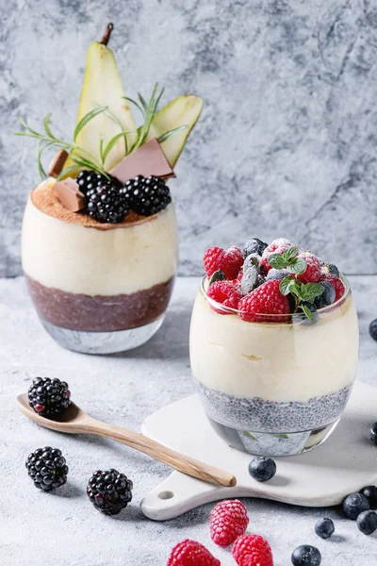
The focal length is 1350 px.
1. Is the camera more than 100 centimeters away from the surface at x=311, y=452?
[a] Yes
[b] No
b
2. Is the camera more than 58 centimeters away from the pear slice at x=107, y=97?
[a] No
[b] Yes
b
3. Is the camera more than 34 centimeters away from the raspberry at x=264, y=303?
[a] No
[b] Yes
b
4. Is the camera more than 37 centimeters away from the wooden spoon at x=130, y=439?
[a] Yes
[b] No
a
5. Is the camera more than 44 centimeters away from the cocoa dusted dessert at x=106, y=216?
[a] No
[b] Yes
b
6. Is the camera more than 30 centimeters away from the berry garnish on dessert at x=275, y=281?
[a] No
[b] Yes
b
